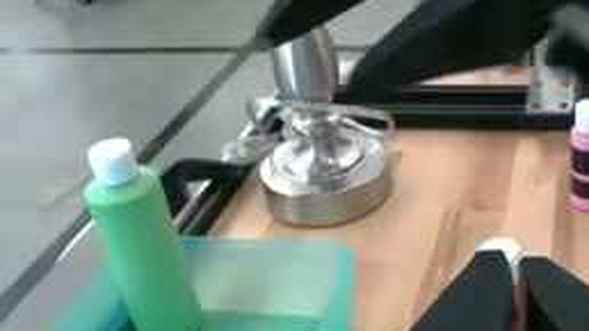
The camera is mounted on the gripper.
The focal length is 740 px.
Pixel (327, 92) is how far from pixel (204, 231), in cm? 15.1 cm
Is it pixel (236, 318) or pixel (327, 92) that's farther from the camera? Pixel (327, 92)
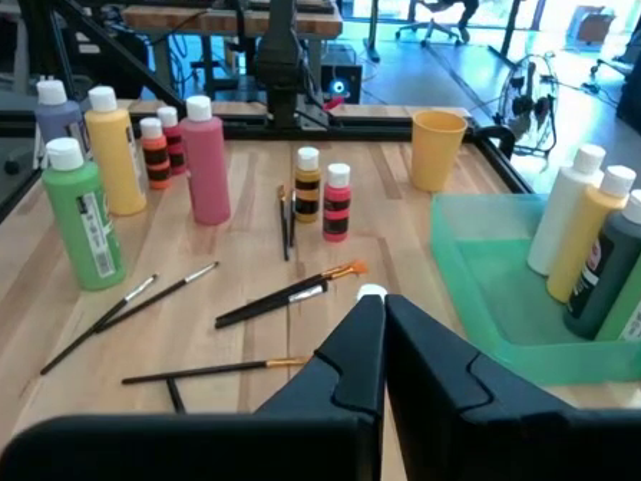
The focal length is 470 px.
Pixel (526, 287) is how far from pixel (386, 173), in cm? 30.9 cm
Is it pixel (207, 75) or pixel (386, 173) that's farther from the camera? Pixel (207, 75)
